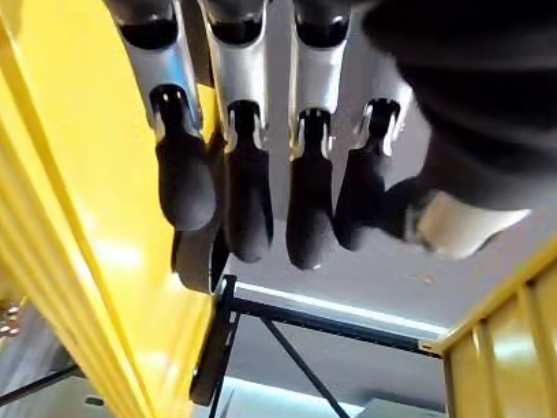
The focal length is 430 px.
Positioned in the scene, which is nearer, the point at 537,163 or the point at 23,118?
the point at 537,163

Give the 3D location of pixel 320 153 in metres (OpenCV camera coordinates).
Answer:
(0.013, -0.017, 0.135)

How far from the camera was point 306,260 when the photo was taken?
13.8 cm

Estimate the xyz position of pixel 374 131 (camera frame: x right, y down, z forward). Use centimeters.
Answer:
(3.1, -2.5, 14.0)

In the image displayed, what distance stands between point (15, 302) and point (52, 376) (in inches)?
7.41

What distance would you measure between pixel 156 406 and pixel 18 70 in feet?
1.783

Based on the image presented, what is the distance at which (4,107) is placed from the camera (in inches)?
7.27

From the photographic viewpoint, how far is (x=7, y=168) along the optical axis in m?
0.209

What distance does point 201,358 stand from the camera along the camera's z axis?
860 millimetres

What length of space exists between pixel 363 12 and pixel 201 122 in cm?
7.5

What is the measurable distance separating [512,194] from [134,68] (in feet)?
0.312

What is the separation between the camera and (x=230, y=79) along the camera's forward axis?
14.0cm

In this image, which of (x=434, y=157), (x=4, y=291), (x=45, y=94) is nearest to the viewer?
(x=434, y=157)

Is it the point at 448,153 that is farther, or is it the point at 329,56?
the point at 329,56

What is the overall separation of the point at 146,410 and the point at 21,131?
0.496 metres

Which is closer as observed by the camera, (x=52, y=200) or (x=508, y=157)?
(x=508, y=157)

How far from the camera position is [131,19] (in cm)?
10.1

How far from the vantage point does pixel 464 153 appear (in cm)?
7.5

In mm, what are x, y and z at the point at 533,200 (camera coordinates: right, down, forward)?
(46, -1, 77)

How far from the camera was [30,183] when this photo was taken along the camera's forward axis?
214mm

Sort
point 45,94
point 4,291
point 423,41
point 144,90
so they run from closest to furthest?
1. point 423,41
2. point 144,90
3. point 45,94
4. point 4,291

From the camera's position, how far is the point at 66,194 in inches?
9.00
